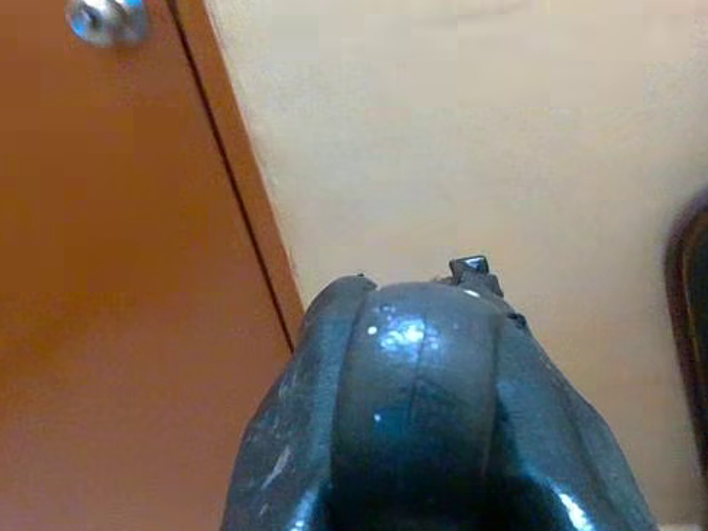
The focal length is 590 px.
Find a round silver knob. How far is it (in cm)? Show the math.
Pixel: (107, 12)
Edge pixels: (68, 23), (143, 6)
Size in the image = √((143 - 68)² + (23 - 6)²) = 77 px
Real size ≈ 7.3 cm
Distance = focal length × real size / size in the image = 590 × 7.3 / 77 = 55.9 cm
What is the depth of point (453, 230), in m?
0.646
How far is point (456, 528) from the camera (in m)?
0.059
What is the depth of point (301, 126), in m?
0.610
